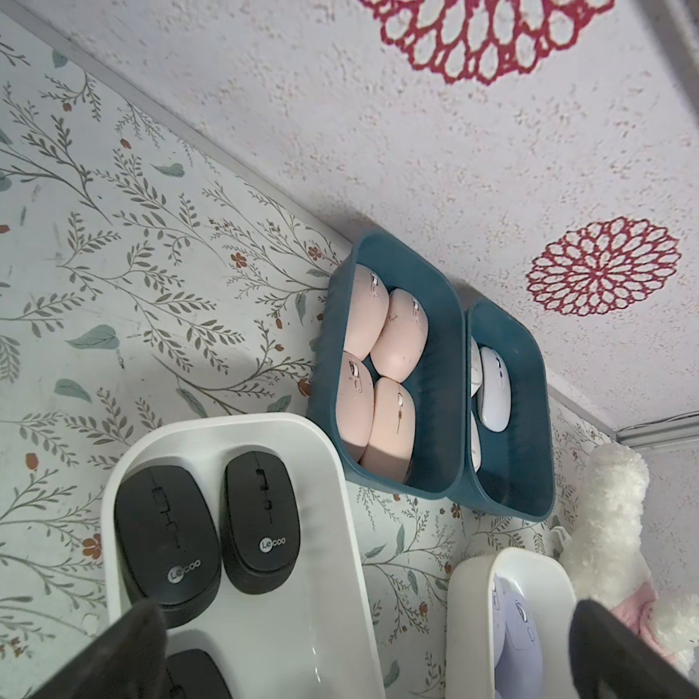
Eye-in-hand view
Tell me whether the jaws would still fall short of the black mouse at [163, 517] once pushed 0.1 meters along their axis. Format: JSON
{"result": true}
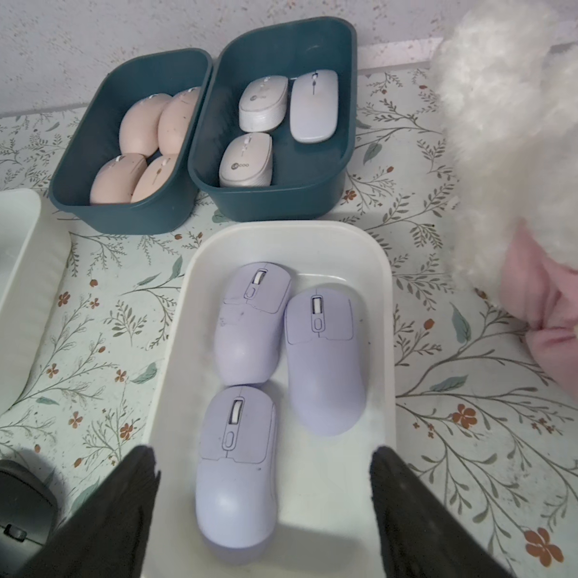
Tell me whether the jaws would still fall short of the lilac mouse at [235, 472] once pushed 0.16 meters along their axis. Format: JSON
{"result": false}
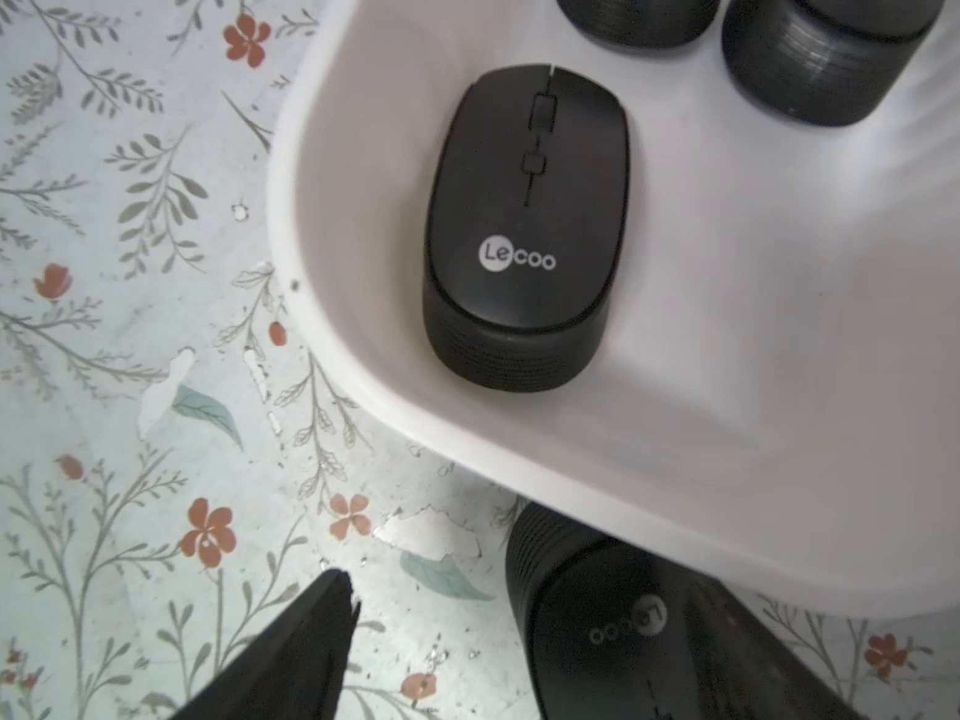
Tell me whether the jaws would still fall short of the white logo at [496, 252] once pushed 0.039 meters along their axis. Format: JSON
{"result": true}
